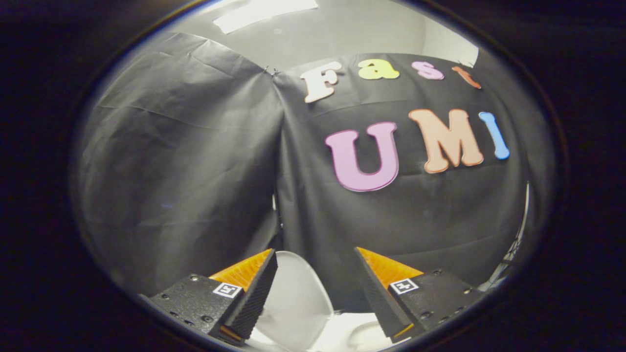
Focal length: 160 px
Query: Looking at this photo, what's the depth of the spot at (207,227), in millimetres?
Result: Depth: 346 millimetres.
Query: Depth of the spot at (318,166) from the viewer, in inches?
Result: It's roughly 27.0 inches from the lens.
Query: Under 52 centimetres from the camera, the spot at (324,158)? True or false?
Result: false
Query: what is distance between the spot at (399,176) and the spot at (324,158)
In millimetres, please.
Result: 333 millimetres
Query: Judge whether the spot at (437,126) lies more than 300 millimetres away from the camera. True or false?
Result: true
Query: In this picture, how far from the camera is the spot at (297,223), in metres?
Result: 0.606 metres, roughly.
